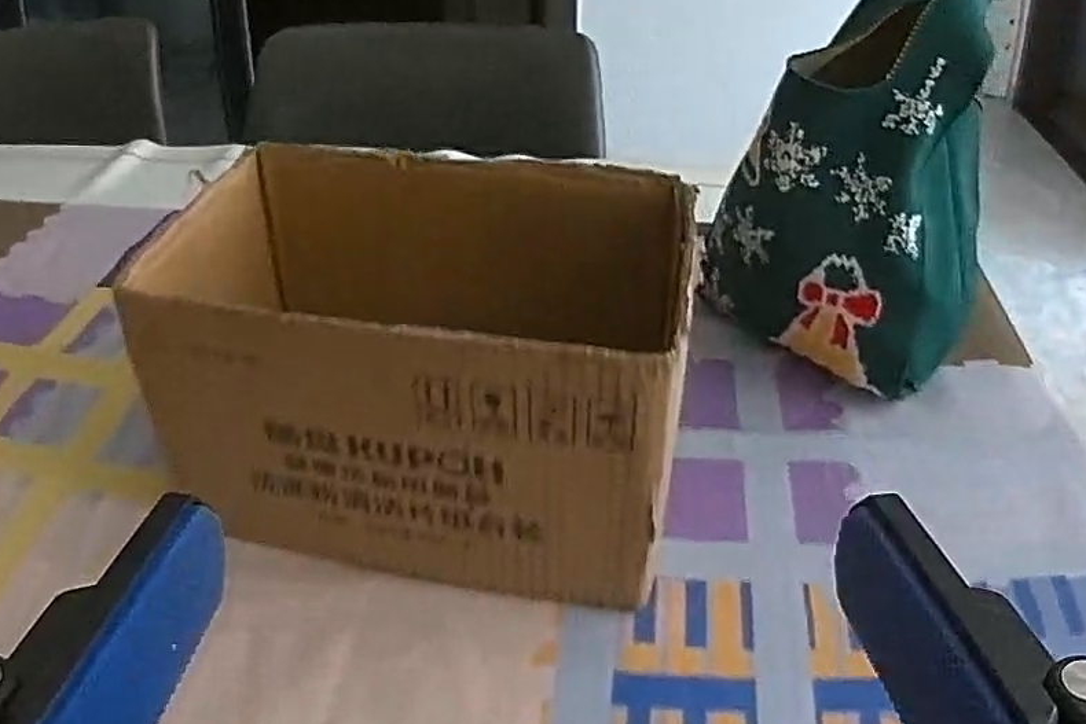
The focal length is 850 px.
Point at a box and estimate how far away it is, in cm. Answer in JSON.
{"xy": [421, 372], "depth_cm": 30.1}
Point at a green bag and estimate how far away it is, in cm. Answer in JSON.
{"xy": [863, 208], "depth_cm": 44.5}
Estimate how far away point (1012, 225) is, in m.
2.254
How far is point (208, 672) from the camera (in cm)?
32.3
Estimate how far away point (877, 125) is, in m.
0.439
